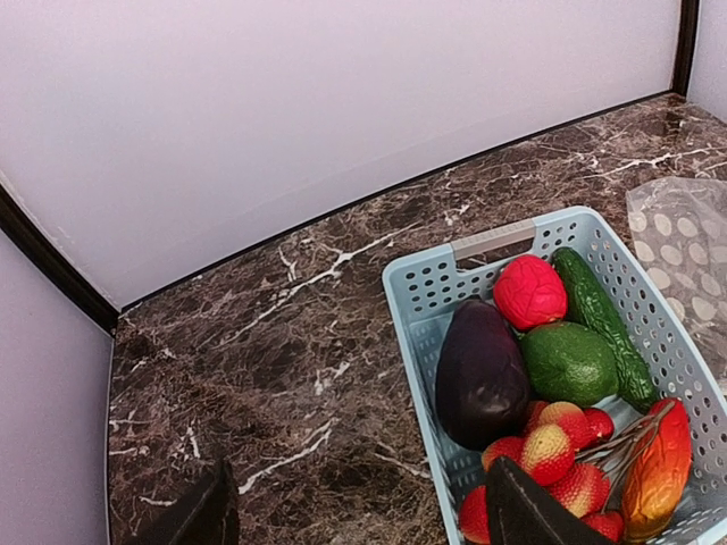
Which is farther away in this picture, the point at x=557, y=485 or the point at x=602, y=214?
My answer is the point at x=602, y=214.
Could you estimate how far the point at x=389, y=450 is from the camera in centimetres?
I'd say 30.9 cm.
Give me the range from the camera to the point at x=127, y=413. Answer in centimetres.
It's 40.0 cm away.
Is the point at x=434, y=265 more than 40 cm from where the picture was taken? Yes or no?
no
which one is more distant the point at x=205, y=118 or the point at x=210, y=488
Farther: the point at x=205, y=118
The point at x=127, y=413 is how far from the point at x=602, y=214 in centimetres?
Somewhere around 62.9 cm.
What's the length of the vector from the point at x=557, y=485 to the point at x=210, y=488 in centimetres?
I get 20.8 cm.
